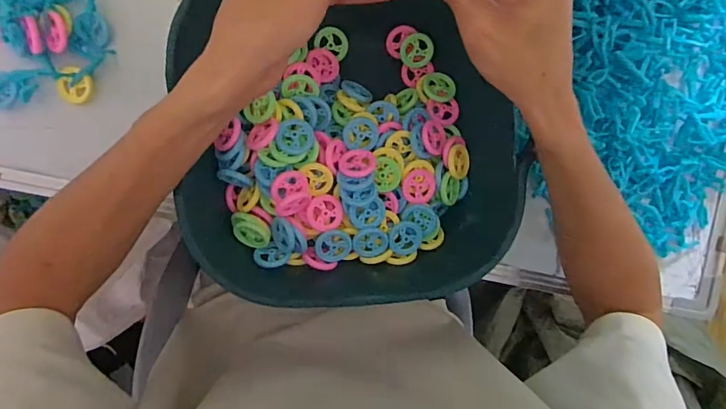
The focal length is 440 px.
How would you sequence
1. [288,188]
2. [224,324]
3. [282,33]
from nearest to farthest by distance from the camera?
[282,33]
[288,188]
[224,324]

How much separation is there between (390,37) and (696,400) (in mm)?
755

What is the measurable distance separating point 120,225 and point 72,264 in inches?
1.66

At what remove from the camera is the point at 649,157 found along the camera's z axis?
1.393 ft

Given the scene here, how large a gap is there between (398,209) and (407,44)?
14.6 centimetres

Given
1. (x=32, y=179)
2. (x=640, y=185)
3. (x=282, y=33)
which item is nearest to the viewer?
(x=282, y=33)

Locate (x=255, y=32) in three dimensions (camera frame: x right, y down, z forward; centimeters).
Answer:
(-5.5, -8.8, 22.6)

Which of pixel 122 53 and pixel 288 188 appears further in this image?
pixel 122 53

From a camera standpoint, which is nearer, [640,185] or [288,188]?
[288,188]

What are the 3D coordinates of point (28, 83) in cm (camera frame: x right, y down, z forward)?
(-27.4, -9.9, 36.2)

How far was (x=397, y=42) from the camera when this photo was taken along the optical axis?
1.286ft

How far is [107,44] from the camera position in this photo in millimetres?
375

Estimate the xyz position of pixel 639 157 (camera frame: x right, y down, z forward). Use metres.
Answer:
(0.259, -0.044, 0.414)

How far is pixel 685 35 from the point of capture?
40.3 centimetres

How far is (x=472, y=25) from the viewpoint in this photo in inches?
10.02

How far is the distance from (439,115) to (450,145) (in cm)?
3.2

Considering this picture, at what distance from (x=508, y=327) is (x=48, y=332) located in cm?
61.9

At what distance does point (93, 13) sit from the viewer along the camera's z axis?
14.53 inches

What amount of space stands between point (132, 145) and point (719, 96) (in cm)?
51.5

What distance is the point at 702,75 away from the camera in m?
0.439

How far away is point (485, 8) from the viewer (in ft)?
0.815

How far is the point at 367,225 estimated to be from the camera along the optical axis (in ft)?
1.191
